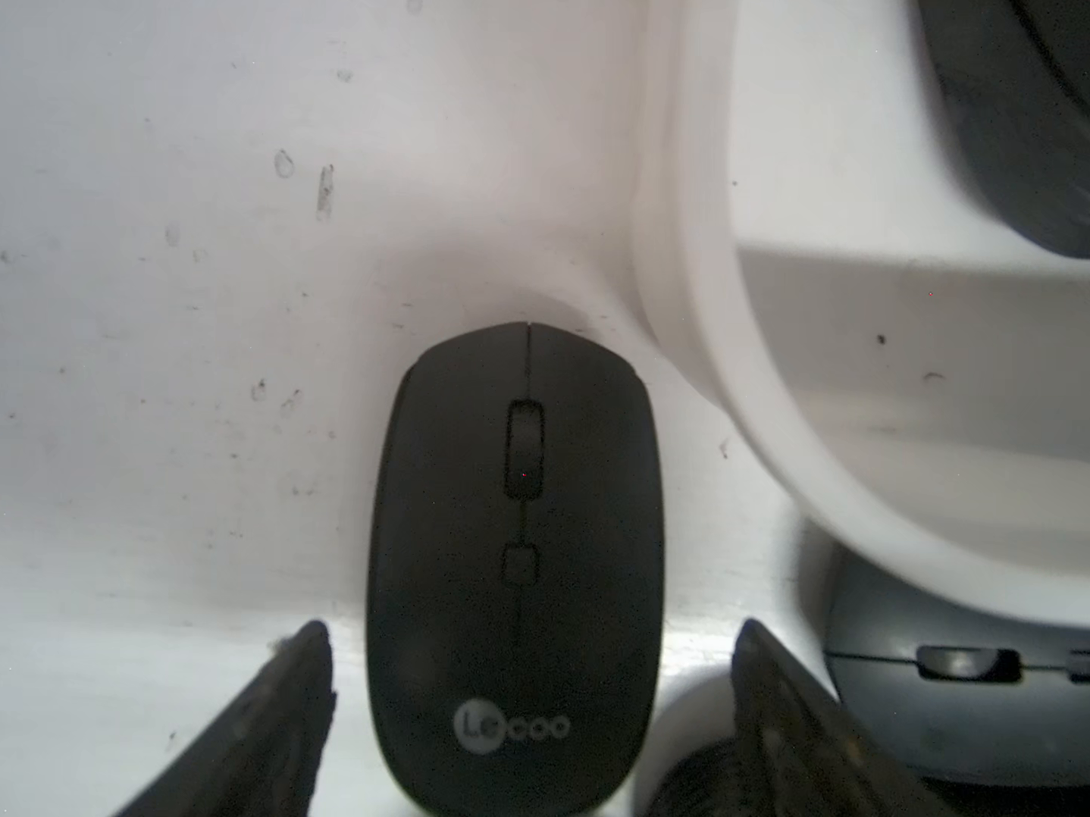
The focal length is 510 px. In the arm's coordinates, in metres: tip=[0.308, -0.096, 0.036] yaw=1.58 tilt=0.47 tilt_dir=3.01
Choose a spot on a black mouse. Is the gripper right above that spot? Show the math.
Black mouse: pixel (514, 597)
Where the gripper would land: (528, 643)
Error right in the image ≈ -0.003 m
Error up in the image ≈ 0.009 m
Image right, in the arm's axes = (cos(yaw), sin(yaw)) = (cos(1.58), sin(1.58)) = (-0.009, 1.000)
Image up, in the arm's axes = (-sin(yaw), cos(yaw)) = (-1.000, -0.009)
Move = error right * image right + error up * image up = -0.003 * (-0.009, 1.000) + 0.009 * (-1.000, -0.009) = (-0.009, -0.003) m
Goal = tip + move = (0.308, -0.096) + (-0.009, -0.003) = (0.299, -0.099) m
Length of the move = sqrt((-0.009)^2 + (-0.003)^2) = 0.009 m
Lined up (within 0.02 m)? 0.009 < 0.02, so yes
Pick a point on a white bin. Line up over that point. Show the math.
White bin: pixel (999, 405)
Where the gripper would land: (528, 643)
Error right in the image ≈ 0.112 m
Error up in the image ≈ 0.039 m
Image right, in the arm's axes = (cos(yaw), sin(yaw)) = (cos(1.58), sin(1.58)) = (-0.009, 1.000)
Image up, in the arm's axes = (-sin(yaw), cos(yaw)) = (-1.000, -0.009)
Move = error right * image right + error up * image up = 0.112 * (-0.009, 1.000) + 0.039 * (-1.000, -0.009) = (-0.040, 0.112) m
Goal = tip + move = (0.308, -0.096) + (-0.040, 0.112) = (0.268, 0.016) m
Length of the move = sqrt((-0.040)^2 + 0.112^2) = 0.119 m
Lined up already (within 0.02 m)? 0.119 >= 0.02, so no
